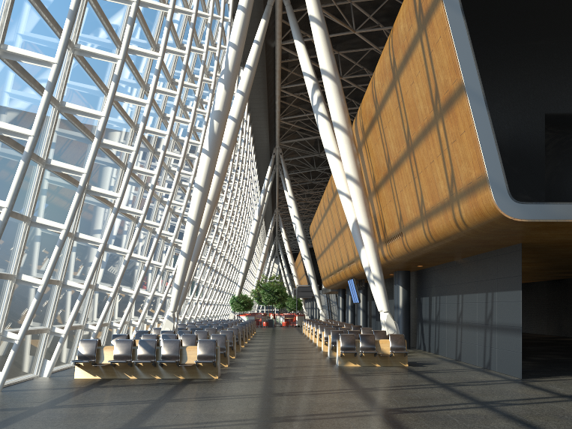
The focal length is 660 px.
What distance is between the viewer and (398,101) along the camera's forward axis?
52.9 feet

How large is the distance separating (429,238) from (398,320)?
10033mm

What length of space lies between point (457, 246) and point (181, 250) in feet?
32.5

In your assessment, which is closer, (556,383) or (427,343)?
(556,383)

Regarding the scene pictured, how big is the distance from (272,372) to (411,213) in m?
5.44

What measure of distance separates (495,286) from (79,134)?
10.5 meters

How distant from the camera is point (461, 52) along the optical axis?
11.7 metres

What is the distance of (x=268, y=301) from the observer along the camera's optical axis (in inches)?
2137

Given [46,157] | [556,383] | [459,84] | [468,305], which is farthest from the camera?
[468,305]

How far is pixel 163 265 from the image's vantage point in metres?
23.0

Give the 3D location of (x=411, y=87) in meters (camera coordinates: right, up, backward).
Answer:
(2.68, 2.67, -14.73)

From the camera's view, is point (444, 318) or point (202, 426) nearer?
point (202, 426)

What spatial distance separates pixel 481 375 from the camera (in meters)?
15.3

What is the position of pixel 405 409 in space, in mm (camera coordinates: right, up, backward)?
(1887, -3037, -10113)

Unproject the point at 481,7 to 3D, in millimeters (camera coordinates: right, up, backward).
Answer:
(4311, 4514, -15543)

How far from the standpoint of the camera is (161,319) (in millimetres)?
28163

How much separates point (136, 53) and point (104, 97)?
4.13ft

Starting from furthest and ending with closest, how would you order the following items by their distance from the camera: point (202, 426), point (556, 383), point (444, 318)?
point (444, 318) > point (556, 383) > point (202, 426)

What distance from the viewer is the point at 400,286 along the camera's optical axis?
84.3ft

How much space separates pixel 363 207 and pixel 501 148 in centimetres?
558

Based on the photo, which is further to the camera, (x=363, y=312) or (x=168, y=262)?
(x=363, y=312)

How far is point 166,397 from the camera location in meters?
11.3

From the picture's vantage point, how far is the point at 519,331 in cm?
1482
